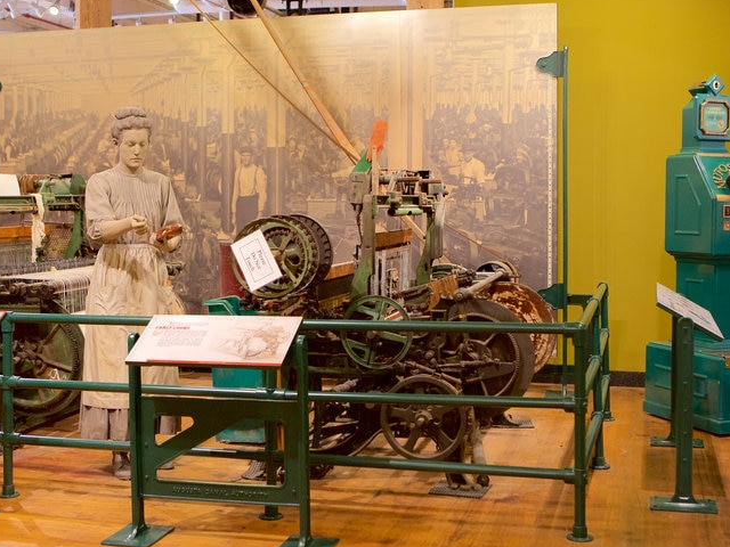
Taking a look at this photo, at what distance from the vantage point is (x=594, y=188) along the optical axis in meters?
7.81

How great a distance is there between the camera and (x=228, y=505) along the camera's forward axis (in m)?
4.72

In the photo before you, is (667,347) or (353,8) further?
(353,8)

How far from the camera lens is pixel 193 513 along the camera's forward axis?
4683 mm

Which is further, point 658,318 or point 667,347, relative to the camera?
point 658,318

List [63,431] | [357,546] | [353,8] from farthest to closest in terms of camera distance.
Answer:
[353,8] → [63,431] → [357,546]

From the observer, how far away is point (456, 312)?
5.31 m

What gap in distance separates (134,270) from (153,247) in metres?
0.17

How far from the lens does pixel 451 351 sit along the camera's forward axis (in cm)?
520

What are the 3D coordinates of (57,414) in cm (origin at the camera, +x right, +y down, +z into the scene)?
(-181, 83, 636)

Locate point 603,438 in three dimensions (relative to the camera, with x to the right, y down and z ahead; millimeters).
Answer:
(1316, 909, 6092)

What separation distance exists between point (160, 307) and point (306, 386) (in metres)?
1.75

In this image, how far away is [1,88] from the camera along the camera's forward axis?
336 inches

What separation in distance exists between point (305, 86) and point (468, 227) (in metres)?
1.51

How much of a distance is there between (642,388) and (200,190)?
3509 millimetres

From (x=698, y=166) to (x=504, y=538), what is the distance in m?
3.06

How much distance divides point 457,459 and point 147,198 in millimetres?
2037

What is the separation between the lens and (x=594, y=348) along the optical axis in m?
5.09

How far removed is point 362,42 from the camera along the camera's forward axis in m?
7.76

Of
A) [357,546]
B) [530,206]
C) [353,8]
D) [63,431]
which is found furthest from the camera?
[353,8]

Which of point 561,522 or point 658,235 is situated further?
point 658,235

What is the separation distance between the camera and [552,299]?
746cm

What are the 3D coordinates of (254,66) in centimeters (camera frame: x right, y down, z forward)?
(-80, -151, 793)
